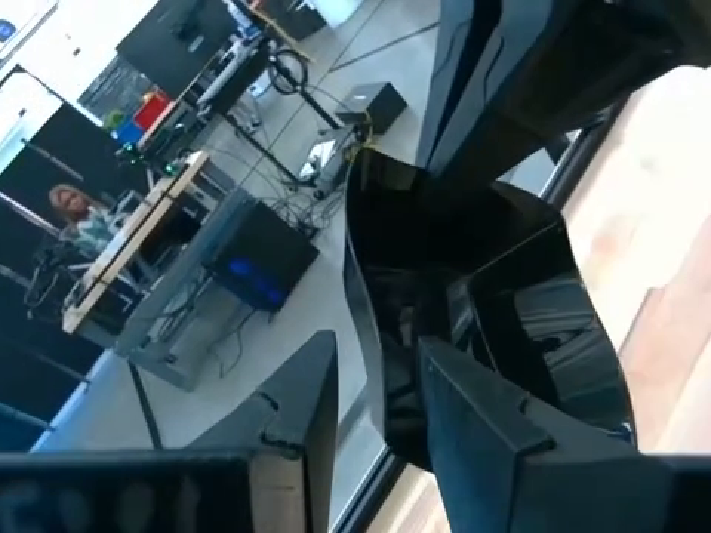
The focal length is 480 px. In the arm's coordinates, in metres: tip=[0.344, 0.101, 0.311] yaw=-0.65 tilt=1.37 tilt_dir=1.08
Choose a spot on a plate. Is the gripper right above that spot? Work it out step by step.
Plate: pixel (495, 298)
Going straight down, the gripper lands at: (399, 373)
Gap right in the image ≈ 0.022 m
Gap up in the image ≈ 0.042 m
Image right, in the arm's axes = (cos(yaw), sin(yaw)) = (cos(-0.65), sin(-0.65)) = (0.796, -0.605)
Image up, in the arm's axes = (-sin(yaw), cos(yaw)) = (0.605, 0.796)
Move = gap right * image right + gap up * image up = 0.022 * (0.796, -0.605) + 0.042 * (0.605, 0.796) = (0.043, 0.020) m
Goal = tip + move = (0.344, 0.101) + (0.043, 0.020) = (0.387, 0.121) m
Length of the move = sqrt(0.043^2 + 0.020^2) = 0.047 m
Lined up (within 0.02 m)? 0.047 >= 0.02, so no
